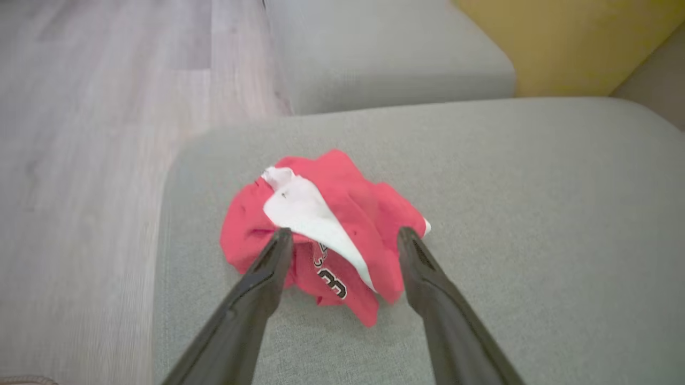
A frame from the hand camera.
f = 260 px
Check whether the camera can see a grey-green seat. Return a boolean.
True
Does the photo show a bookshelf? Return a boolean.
False
